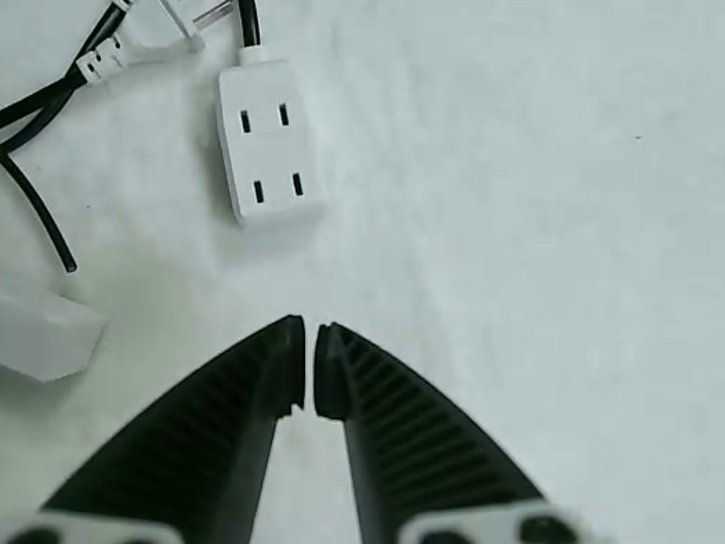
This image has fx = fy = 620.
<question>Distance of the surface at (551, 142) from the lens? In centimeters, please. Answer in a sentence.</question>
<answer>The depth of the surface at (551, 142) is 21 cm.</answer>
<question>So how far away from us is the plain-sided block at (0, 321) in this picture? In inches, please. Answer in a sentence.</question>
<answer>The camera is separated from the plain-sided block at (0, 321) by 7 in.</answer>
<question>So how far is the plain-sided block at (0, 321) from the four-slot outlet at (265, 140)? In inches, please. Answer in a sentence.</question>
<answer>The real-world distance between the plain-sided block at (0, 321) and the four-slot outlet at (265, 140) is approximately 4 in.</answer>
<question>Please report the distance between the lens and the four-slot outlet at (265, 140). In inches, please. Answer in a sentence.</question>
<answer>From the lens, the four-slot outlet at (265, 140) is about 7 in away.</answer>
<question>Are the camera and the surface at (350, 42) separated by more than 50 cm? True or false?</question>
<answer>false</answer>
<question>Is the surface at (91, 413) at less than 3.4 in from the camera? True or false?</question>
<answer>false</answer>
